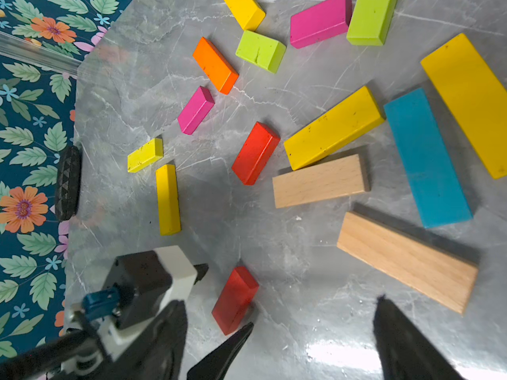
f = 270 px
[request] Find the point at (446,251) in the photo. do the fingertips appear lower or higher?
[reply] lower
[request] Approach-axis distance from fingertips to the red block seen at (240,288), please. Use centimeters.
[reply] 12.8
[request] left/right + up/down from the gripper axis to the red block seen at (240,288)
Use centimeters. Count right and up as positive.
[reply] [-3.0, -14.0]
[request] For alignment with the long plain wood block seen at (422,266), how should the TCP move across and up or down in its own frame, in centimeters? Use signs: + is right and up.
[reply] [10.3, -5.0]
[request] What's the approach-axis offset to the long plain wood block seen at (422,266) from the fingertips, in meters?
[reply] 0.070
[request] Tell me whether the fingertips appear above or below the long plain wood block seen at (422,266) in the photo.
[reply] below
